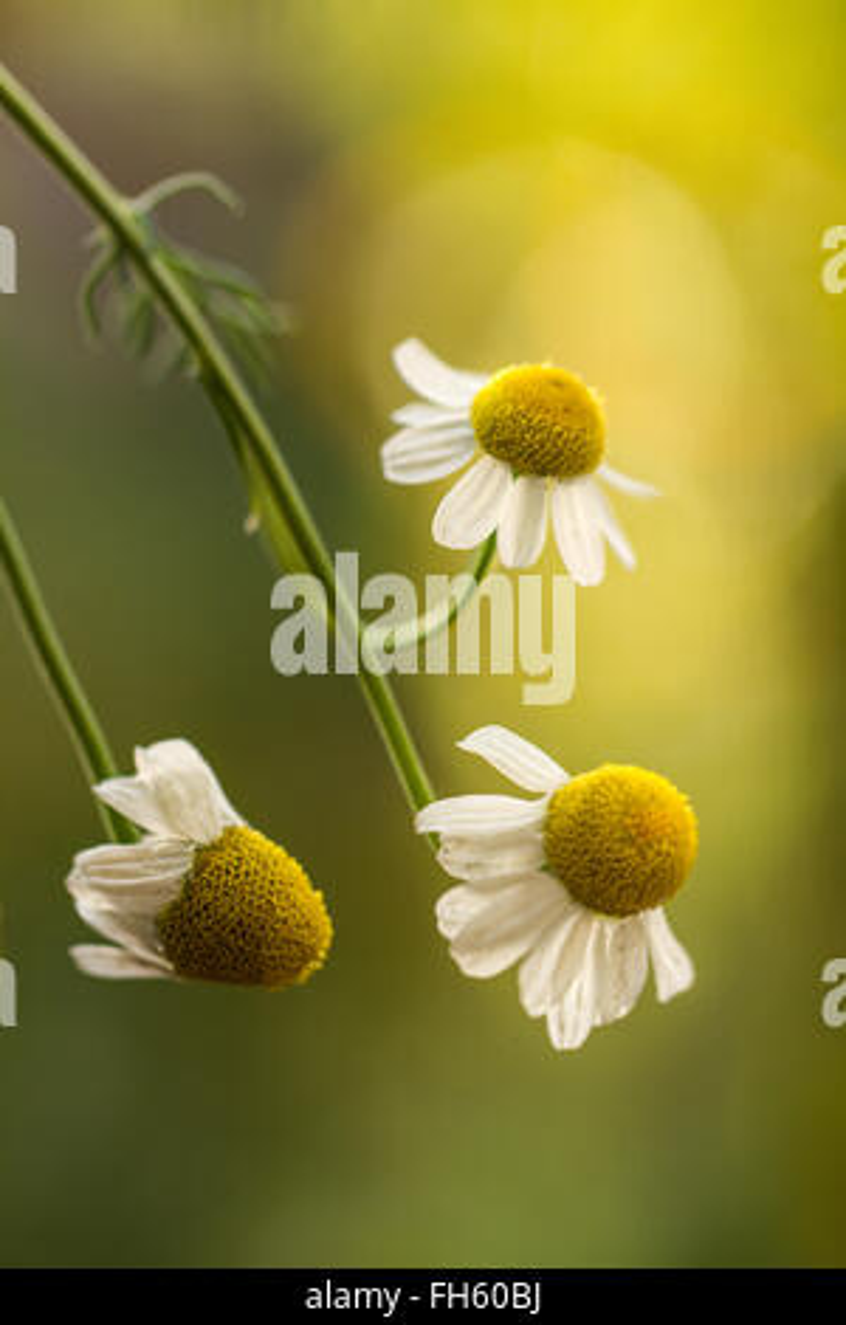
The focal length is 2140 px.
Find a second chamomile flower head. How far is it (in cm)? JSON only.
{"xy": [565, 883], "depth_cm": 10.7}
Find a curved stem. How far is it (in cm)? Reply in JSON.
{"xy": [438, 610], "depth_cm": 11.1}
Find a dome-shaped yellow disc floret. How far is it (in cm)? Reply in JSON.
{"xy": [246, 917], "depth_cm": 10.1}
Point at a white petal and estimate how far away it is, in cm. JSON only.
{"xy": [173, 793], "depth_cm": 10.1}
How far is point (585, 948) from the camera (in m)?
0.108
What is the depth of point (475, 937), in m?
0.103
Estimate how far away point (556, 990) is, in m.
0.106
